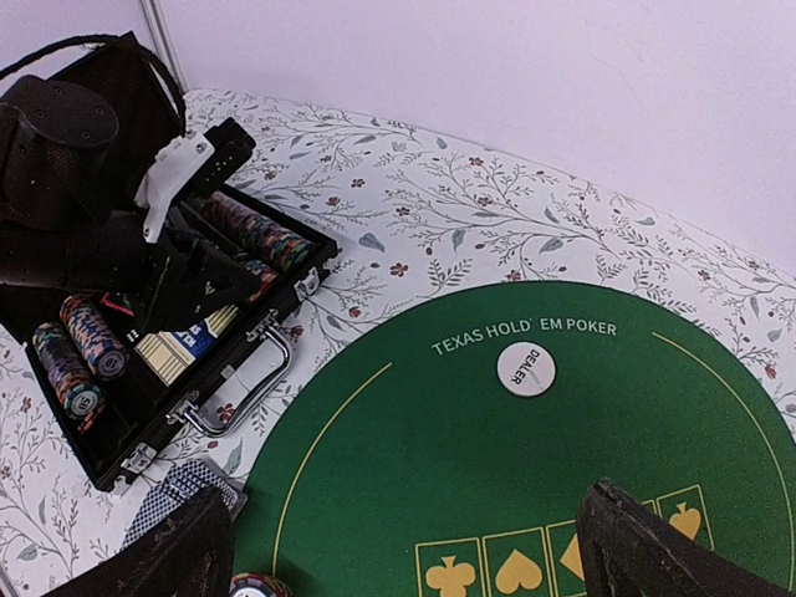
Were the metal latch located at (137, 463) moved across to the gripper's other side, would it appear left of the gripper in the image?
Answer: no
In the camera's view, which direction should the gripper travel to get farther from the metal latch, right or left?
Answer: right
